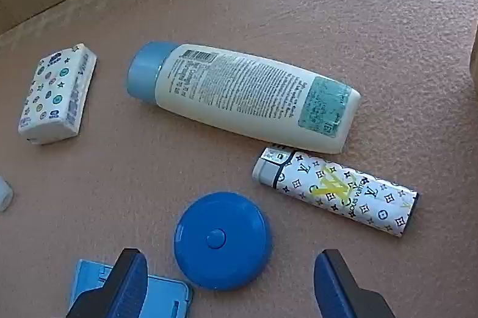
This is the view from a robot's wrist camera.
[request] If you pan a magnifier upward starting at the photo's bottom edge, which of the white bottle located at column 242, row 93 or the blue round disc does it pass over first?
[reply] The blue round disc.
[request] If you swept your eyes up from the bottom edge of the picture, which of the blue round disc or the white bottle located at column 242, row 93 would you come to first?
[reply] The blue round disc.
